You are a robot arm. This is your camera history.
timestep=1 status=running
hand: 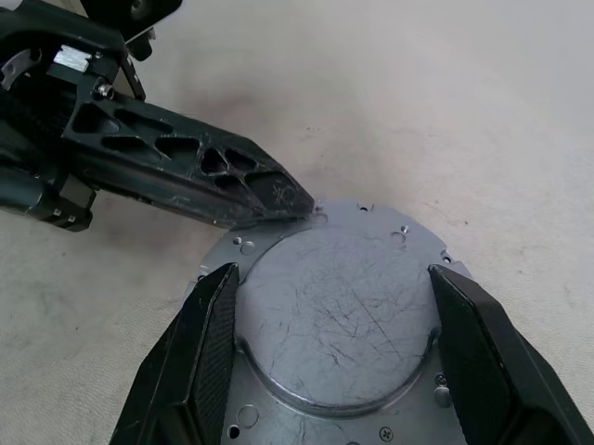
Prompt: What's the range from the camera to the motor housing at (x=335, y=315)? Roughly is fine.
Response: Somewhere near 97mm.

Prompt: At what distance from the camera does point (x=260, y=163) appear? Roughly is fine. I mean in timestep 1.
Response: Approximately 108mm.

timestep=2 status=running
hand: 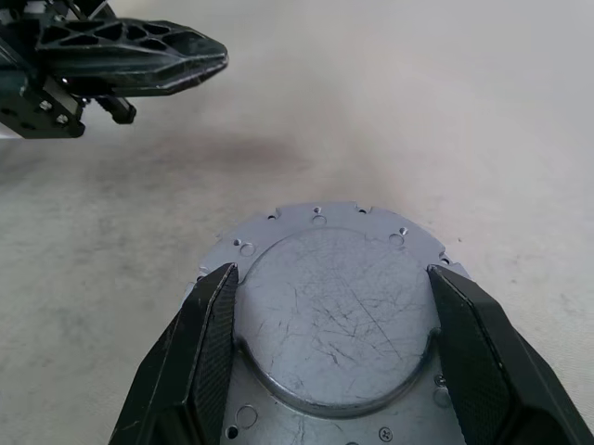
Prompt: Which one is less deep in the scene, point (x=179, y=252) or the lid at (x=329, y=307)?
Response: The lid at (x=329, y=307), it seems.

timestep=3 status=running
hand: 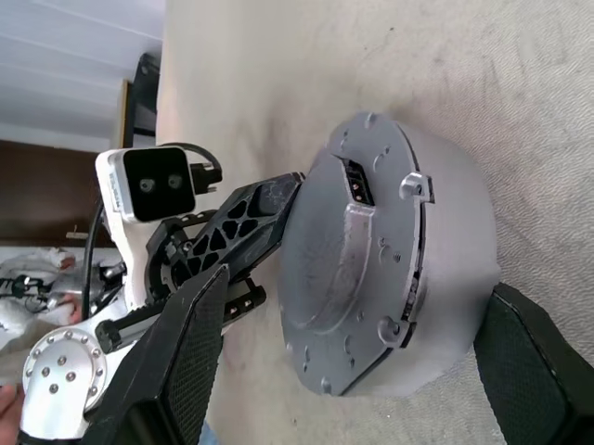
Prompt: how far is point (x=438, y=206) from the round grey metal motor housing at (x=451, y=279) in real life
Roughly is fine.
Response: 16mm or so.

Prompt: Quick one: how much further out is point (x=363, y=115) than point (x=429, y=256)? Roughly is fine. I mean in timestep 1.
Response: 98mm.

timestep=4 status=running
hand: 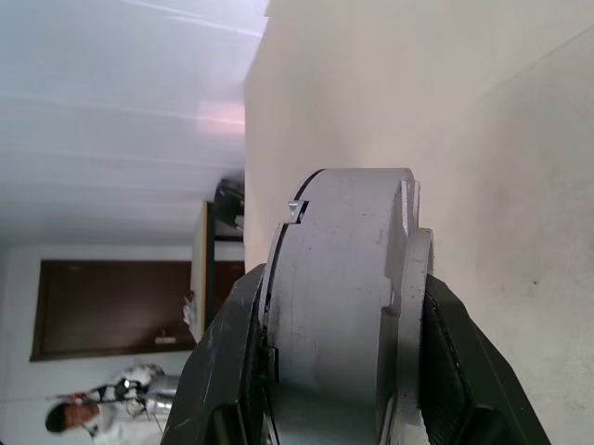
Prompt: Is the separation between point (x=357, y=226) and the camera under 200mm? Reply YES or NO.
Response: YES

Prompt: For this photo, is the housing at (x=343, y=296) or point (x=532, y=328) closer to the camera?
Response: The housing at (x=343, y=296) is nearer.

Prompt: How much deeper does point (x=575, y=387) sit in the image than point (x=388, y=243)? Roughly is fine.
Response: 68mm more distance.

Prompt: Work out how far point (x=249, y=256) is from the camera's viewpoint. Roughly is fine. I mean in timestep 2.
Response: 113mm, roughly.

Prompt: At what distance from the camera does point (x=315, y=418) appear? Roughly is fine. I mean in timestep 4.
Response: It's about 69mm away.

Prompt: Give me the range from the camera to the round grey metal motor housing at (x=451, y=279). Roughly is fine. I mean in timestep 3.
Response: I'd say 79mm.

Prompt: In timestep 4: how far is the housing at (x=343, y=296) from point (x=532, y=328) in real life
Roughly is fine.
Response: Roughly 135mm in a straight line.

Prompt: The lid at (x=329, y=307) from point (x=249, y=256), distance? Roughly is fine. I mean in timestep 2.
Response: Around 30mm.

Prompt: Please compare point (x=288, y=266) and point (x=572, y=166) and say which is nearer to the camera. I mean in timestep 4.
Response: The closer one is point (x=288, y=266).

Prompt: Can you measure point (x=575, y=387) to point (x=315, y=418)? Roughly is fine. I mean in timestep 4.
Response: Around 130mm, point to point.

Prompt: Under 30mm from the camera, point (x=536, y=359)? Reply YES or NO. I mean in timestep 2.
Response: NO

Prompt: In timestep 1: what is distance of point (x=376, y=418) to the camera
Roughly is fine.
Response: About 85mm from the camera.

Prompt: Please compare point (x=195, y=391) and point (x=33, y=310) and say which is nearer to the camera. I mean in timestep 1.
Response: Point (x=195, y=391) is nearer.

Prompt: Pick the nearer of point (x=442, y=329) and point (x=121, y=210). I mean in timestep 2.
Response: That would be point (x=442, y=329).

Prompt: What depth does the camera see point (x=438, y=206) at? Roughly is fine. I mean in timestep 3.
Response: Maybe 81mm.

